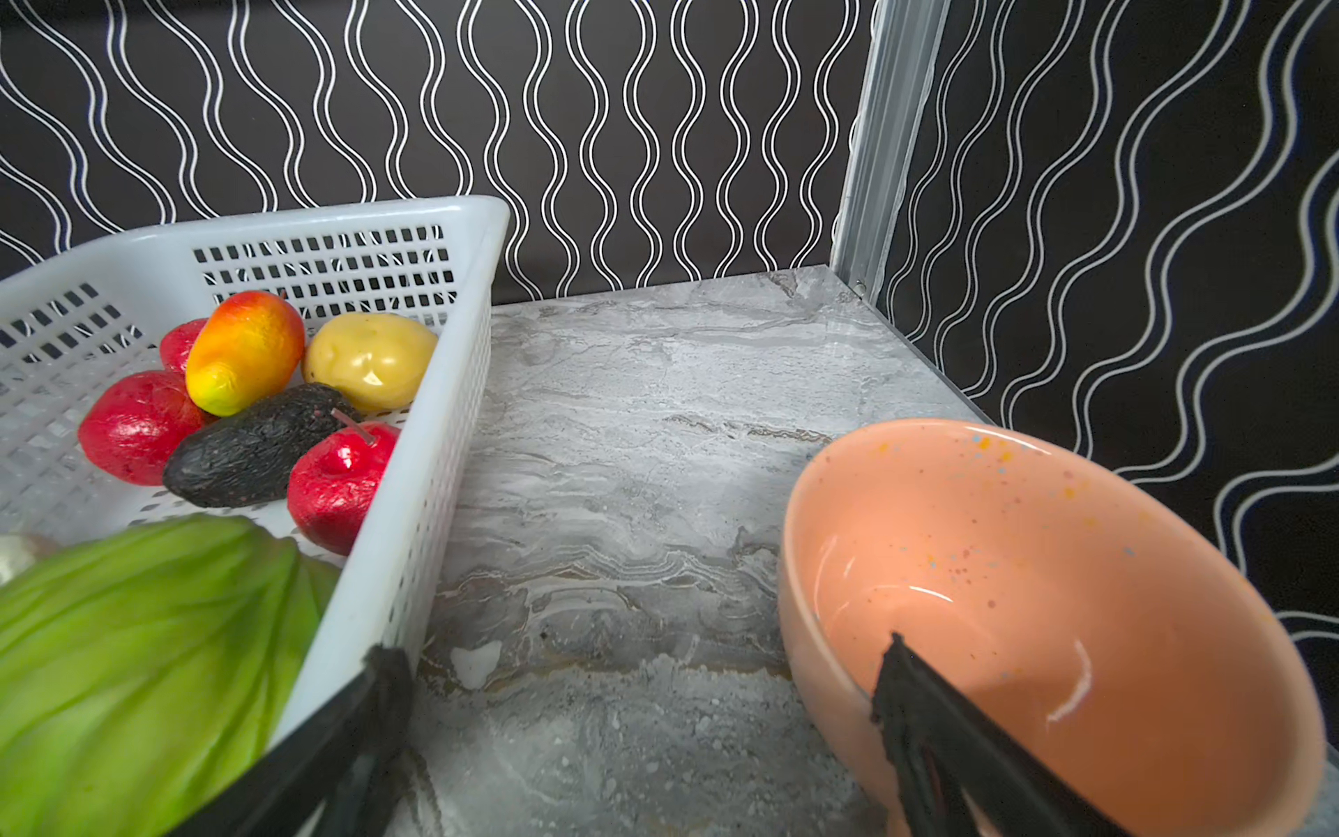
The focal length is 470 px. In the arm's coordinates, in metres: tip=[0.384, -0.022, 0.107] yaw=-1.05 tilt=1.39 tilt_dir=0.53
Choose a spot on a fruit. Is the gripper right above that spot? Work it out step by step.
Fruit: at (146, 413)
Spot straight below the gripper: (657, 821)
Error right in the picture ≈ -0.256 m
Error up in the picture ≈ 0.147 m
Picture right, in the arm's axes = (cos(yaw), sin(yaw)) = (cos(-1.05), sin(-1.05)) = (0.498, -0.867)
Picture up, in the arm's axes = (-sin(yaw), cos(yaw)) = (0.867, 0.498)
Move = error right · picture right + error up · picture up = -0.256 · (0.498, -0.867) + 0.147 · (0.867, 0.498) = (0.000, 0.295) m
Goal = tip + move = (0.384, -0.022) + (0.000, 0.295) = (0.384, 0.273) m
Length of the move = √(0.000² + 0.295²) = 0.295 m
Lined up (within 0.02 m)? 0.295 ≥ 0.02, so no
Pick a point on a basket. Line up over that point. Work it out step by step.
Basket: at (406, 257)
Spot straight below the gripper: (657, 821)
Error right in the picture ≈ -0.162 m
Error up in the picture ≈ 0.274 m
Picture right, in the arm's axes = (cos(yaw), sin(yaw)) = (cos(-1.05), sin(-1.05)) = (0.498, -0.867)
Picture up, in the arm's axes = (-sin(yaw), cos(yaw)) = (0.867, 0.498)
Move = error right · picture right + error up · picture up = -0.162 · (0.498, -0.867) + 0.274 · (0.867, 0.498) = (0.157, 0.277) m
Goal = tip + move = (0.384, -0.022) + (0.157, 0.277) = (0.541, 0.255) m
Length of the move = √(0.157² + 0.277²) = 0.318 m
Lined up before moving (within 0.02 m)? 0.318 ≥ 0.02, so no
